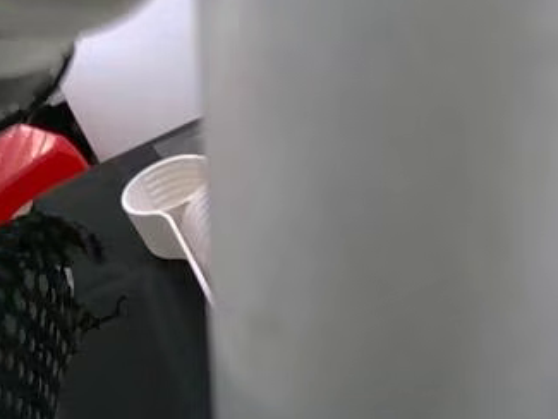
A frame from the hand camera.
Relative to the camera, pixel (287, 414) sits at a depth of 2.4 inches.
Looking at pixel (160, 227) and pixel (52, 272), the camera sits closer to pixel (52, 272).
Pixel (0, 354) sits 2.7 inches from the camera.
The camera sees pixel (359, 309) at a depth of 2.3 inches.
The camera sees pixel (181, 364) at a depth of 12.9 inches.
